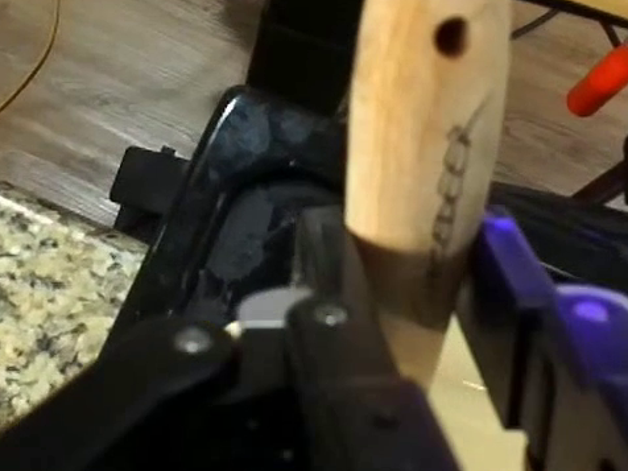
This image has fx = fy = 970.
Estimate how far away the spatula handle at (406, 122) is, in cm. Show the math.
Physical size ~ 2.4 cm
Edges: (347, 113), (501, 138)
Size in the image = sqrt((501 - 347)**2 + (138 - 113)**2) = 156 px
Depth = focal length * physical size / size in the image = 970 * 2.4 / 156 = 14.9 cm
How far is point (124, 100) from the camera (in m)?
1.362
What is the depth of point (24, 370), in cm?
39.9
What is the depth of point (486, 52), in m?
0.141
